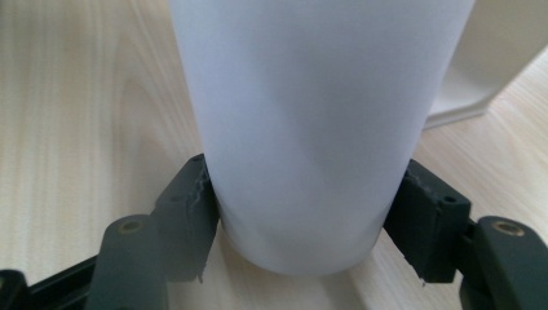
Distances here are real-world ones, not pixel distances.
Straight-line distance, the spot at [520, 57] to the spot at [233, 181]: 161 millimeters.
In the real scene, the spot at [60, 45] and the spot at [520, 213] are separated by 256 millimeters, point to point.
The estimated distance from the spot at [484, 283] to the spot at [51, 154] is 155 millimeters.
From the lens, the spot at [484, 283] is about 60 millimeters away.
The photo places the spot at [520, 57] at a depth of 138 millimeters.
